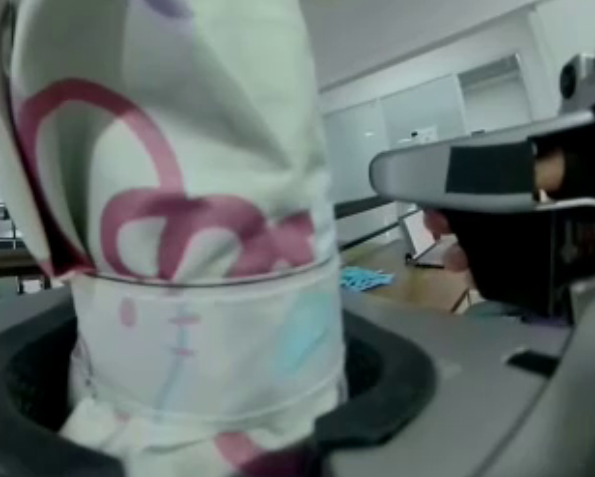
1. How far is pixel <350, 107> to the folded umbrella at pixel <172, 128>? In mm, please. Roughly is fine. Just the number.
5682
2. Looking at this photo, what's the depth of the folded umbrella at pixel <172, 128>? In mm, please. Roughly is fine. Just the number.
49
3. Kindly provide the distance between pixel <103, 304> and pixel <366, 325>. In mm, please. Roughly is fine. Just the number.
72
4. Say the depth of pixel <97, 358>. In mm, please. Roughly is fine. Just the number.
63
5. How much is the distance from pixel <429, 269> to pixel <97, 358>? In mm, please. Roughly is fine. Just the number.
1533
